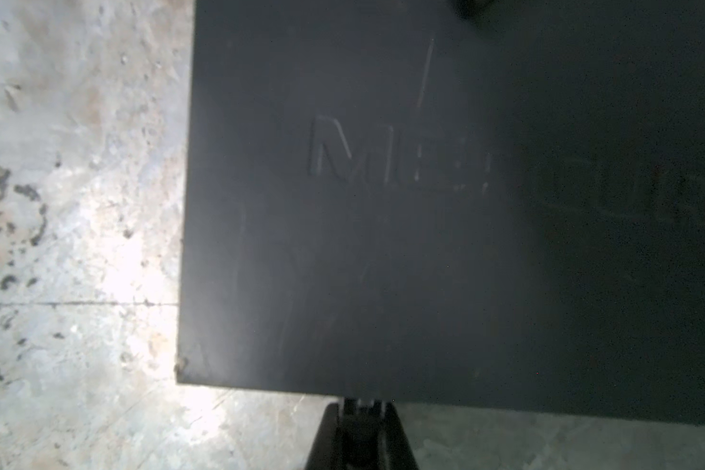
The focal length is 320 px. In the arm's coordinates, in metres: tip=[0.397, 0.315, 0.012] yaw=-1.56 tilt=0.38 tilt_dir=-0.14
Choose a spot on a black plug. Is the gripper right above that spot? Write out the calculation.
Black plug: pixel (361, 431)
Where the gripper would land: (355, 420)
Gap right in the image ≈ 0.000 m
Gap up in the image ≈ 0.007 m (measured parallel to the ground, though from here the point appears below the landing spot)
Image right, in the arm's axes = (cos(yaw), sin(yaw)) = (cos(-1.56), sin(-1.56)) = (0.011, -1.000)
Image up, in the arm's axes = (-sin(yaw), cos(yaw)) = (1.000, 0.011)
Move = gap right × image right + gap up × image up = 0.000 × (0.011, -1.000) + 0.007 × (1.000, 0.011) = (0.007, 0.000) m
Goal = tip + move = (0.397, 0.315) + (0.007, 0.000) = (0.404, 0.315) m
Distance to move = √(0.007² + 0.000²) = 0.007 m
Lined up (within 0.02 m)? 0.007 < 0.02, so yes
